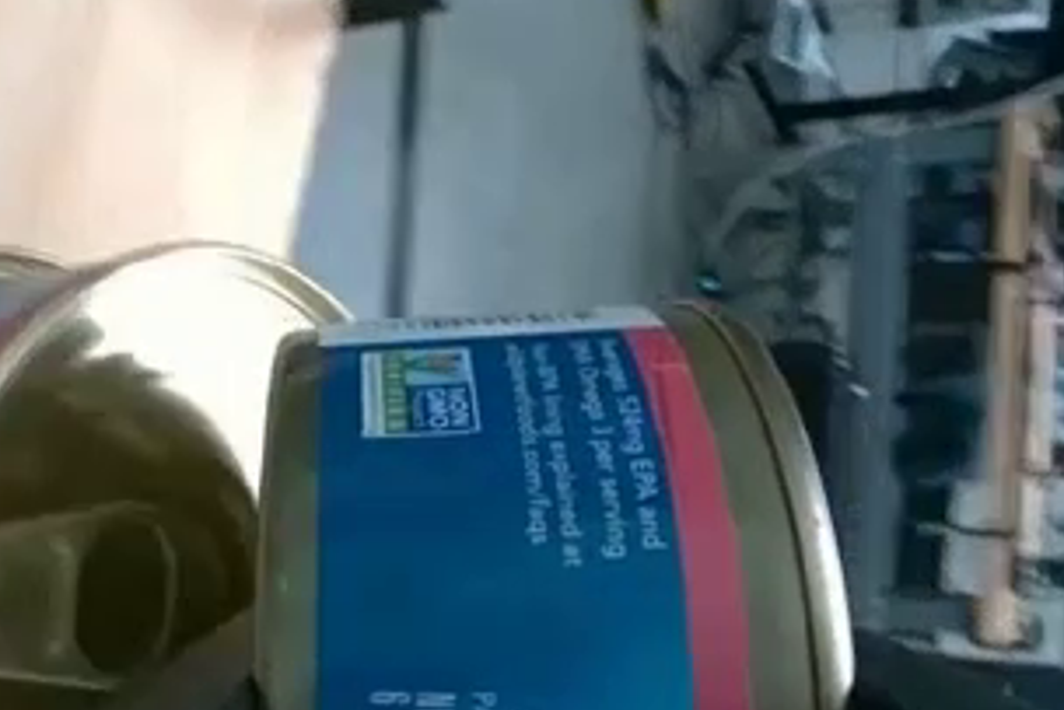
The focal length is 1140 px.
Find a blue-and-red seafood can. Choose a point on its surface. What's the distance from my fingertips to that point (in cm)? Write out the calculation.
Where the fingertips would meet: at (547, 640), depth ~ 10.9 cm
Blue-and-red seafood can: at (537, 690), depth ~ 8.2 cm
Ahead = object depth - fingertip depth = 8.2 - 10.9 = -2.7 cm
Right of the fingertips ~ -0.3 cm
Down from the fingertips ~ -0.1 cm
Total distance = sqrt(ahead**2 + right**2 + down**2) = sqrt((-2.7)**2 + (-0.3)**2 + (-0.1)**2) = 2.7 cm
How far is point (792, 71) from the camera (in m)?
3.392
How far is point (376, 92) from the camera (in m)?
2.026
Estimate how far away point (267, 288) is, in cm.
14.4
